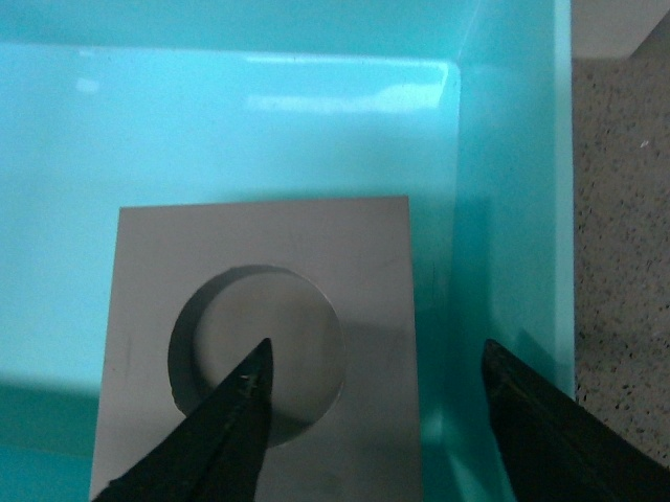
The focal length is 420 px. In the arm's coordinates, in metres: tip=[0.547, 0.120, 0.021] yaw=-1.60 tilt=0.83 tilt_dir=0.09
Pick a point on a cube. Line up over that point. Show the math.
Cube: at (356, 315)
Going straight down, the gripper lands at: (370, 353)
Offset right in the image ≈ -0.004 m
Offset up in the image ≈ 0.010 m
Image right, in the arm's axes = (cos(yaw), sin(yaw)) = (cos(-1.60), sin(-1.60)) = (-0.029, -1.000)
Image up, in the arm's axes = (-sin(yaw), cos(yaw)) = (1.000, -0.029)
Move = offset right * image right + offset up * image up = -0.004 * (-0.029, -1.000) + 0.010 * (1.000, -0.029) = (0.010, 0.004) m
Goal = tip + move = (0.547, 0.120) + (0.010, 0.004) = (0.557, 0.124) m
Distance to move = sqrt(0.010^2 + 0.004^2) = 0.011 m
Lined up already (within 0.02 m)? 0.011 < 0.02, so yes
